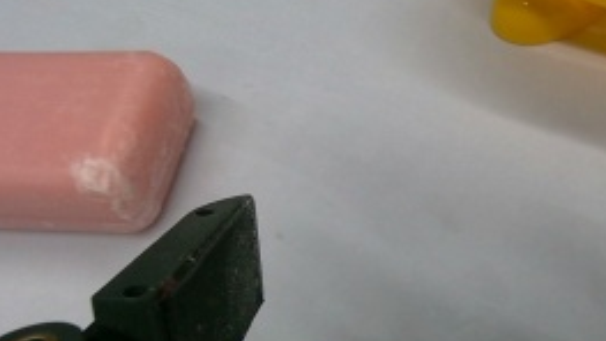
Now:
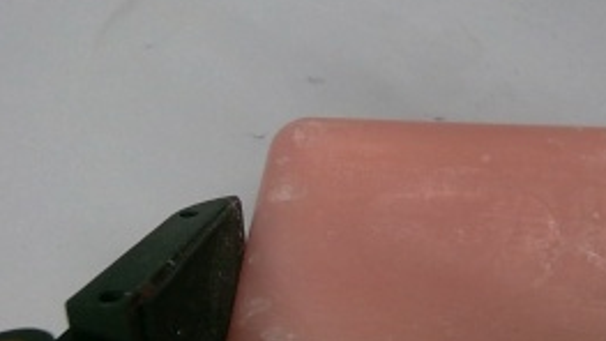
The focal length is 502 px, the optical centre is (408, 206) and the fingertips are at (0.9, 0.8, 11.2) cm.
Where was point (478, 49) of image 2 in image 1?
[141, 26]
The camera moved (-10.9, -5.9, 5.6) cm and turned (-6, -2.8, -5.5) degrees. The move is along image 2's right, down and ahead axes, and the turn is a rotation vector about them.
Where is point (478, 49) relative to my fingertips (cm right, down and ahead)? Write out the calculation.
Same point in image 1: (141, 26)
Lens distortion: small
Corrected for the turn = (141, 26) rotated by (6, 2.8, 5.5) degrees = (181, -55)
Shift in x = 181 - 478 = -297 px
Pixels from centre = 181 - 408 = -227 px
Depth = (focal length · move right - pixels from centre · move ahead) / shift = (502 · (-10.9) - (-227) · 5.6) / (-297) = (-5471.8 - (-1271.2)) / (-297) = -4200.6 / (-297) = 14.1 cm
Right of the camera = (x - centre x) · depth / focal length = (478 - 408) · 14.1 / 502 = 2.0 cm
Down from the camera = (y - centre y) · depth / focal length = (49 - 206) · 14.1 / 502 = -4.4 cm
From the fingertips = (right, down, depth) - fingertips = (2.0, -4.4, 14.1) - (0.9, 0.8, 11.2) = (1.1, -5.2, 2.9) cm
Between the fingers? no
